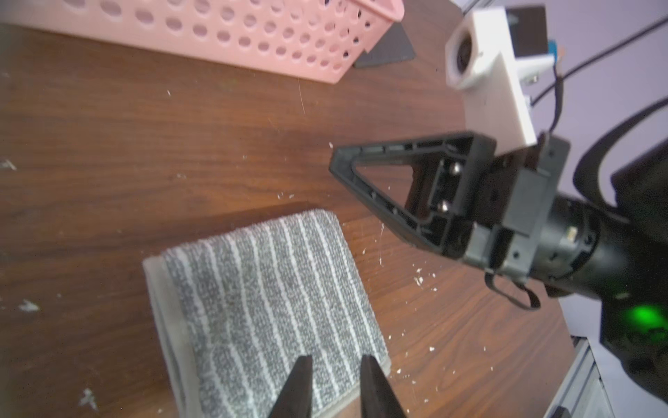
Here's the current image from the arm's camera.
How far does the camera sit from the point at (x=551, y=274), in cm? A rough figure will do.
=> Close to 15 centimeters.
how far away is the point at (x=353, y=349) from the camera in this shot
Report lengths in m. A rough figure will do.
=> Depth: 0.17 meters.
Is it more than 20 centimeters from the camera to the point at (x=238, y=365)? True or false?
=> False.
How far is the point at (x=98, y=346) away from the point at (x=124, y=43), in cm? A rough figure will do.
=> Estimated: 16 centimeters.
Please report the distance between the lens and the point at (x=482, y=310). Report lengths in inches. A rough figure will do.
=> Roughly 12 inches.
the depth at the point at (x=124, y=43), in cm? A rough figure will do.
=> It's 14 centimeters away.
